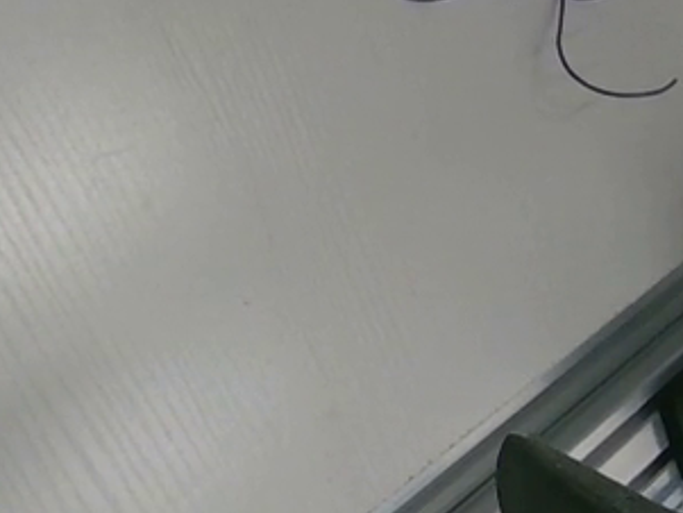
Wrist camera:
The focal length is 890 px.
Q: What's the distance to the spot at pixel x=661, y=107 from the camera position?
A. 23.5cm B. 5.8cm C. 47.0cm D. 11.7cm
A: C.
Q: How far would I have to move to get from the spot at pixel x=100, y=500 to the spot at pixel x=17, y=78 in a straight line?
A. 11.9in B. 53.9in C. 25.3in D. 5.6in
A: D.
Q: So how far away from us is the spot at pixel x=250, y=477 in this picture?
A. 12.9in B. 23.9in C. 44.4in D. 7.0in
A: A.
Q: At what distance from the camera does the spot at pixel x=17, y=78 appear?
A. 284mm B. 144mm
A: A.
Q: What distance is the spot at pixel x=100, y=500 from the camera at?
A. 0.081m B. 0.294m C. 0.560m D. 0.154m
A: B.
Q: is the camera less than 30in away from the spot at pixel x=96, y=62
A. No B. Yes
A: B.
